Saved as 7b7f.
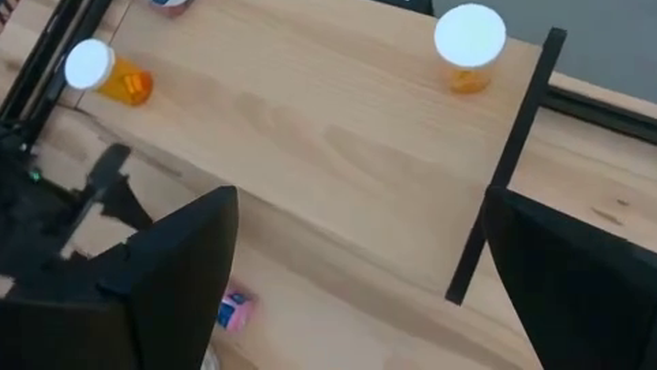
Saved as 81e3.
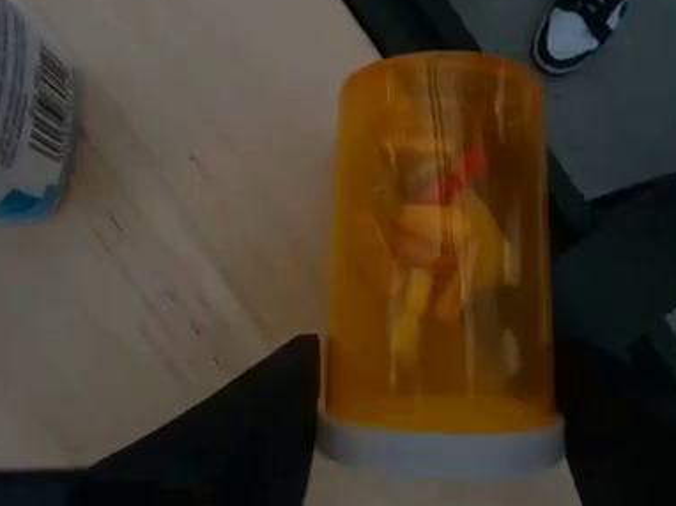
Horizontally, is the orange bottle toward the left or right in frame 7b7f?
left
